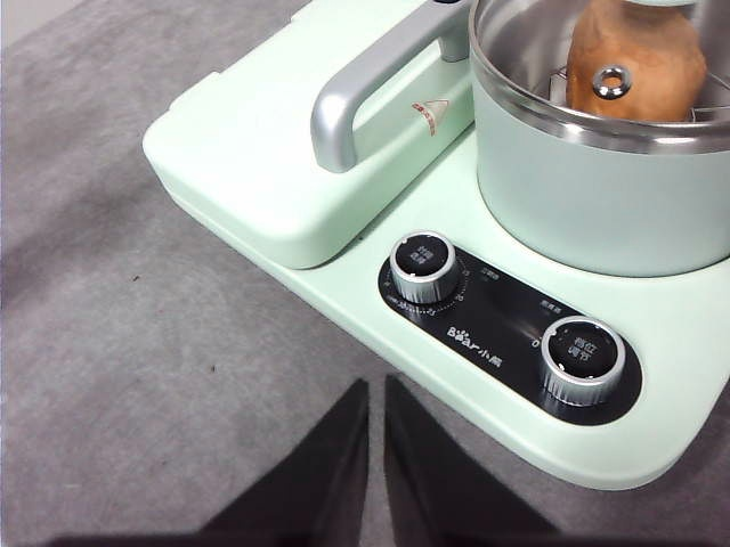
Point (627,452) is at a depth of 0.206 m.
From where the picture was taken, the potato at (635,58) is about 0.219 m away.
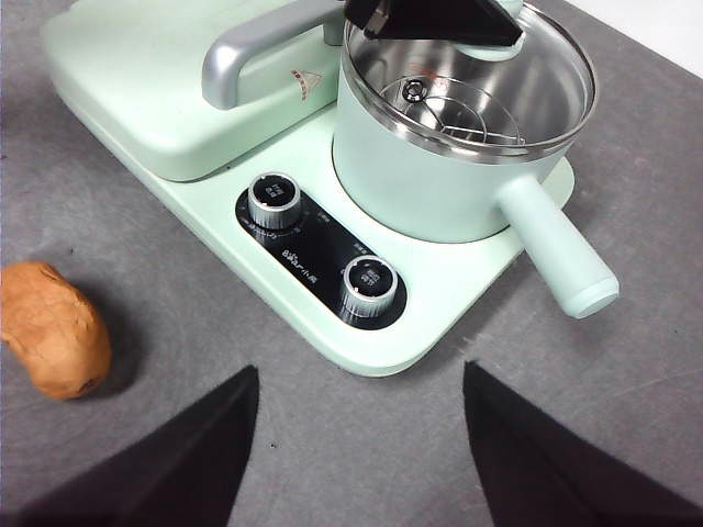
The potato at (49,329) is at a depth of 0.280 m.
From where the picture was taken, the grey felt-like tabletop at (659,363) is about 0.379 m away.
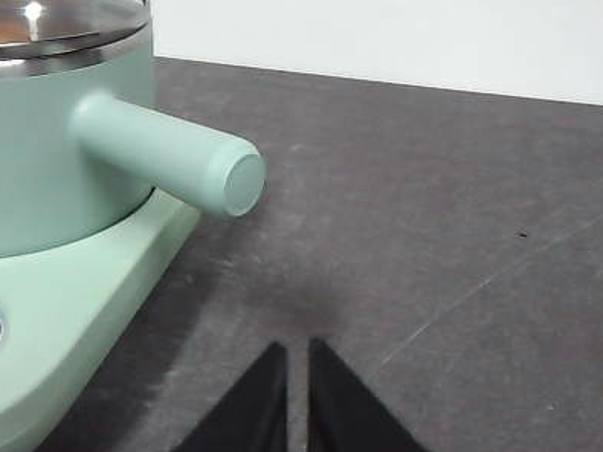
Point (570,371) is at a depth of 0.345 m.
From where the picture was taken, point (197,196) is about 0.254 m away.
